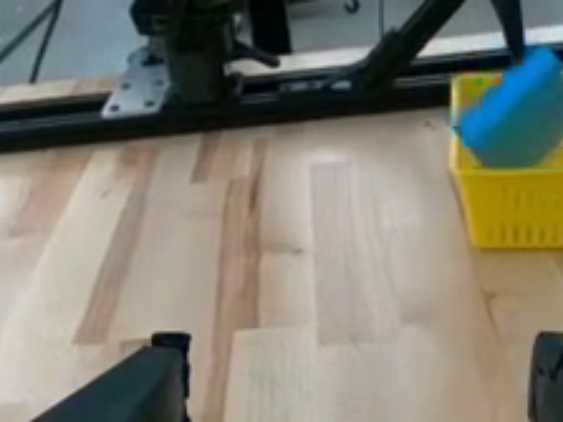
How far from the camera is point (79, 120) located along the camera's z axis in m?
0.69

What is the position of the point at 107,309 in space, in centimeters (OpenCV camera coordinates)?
(-9.8, 5.6, 46.3)

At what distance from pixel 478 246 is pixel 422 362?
0.357 ft

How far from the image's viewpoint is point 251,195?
56.8 cm

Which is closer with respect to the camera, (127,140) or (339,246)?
(339,246)

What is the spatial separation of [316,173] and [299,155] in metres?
0.04

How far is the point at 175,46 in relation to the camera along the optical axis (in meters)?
0.66

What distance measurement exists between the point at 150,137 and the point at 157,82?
2.97 inches

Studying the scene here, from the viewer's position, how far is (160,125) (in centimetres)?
67.6

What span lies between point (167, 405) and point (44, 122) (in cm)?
64.2

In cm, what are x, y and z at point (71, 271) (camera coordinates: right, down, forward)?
(-12.9, 3.8, 50.5)

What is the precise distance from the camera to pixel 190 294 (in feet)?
1.53

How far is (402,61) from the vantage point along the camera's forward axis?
2.163ft

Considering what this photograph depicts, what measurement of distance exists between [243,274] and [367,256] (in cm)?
7.3

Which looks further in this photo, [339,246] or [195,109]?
[195,109]

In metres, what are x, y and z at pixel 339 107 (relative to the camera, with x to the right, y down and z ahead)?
(0.048, -0.084, 0.670)

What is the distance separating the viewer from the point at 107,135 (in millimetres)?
681

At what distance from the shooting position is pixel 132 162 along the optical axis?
64.0 centimetres

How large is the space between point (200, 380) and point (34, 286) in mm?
152

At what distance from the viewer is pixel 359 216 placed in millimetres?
524
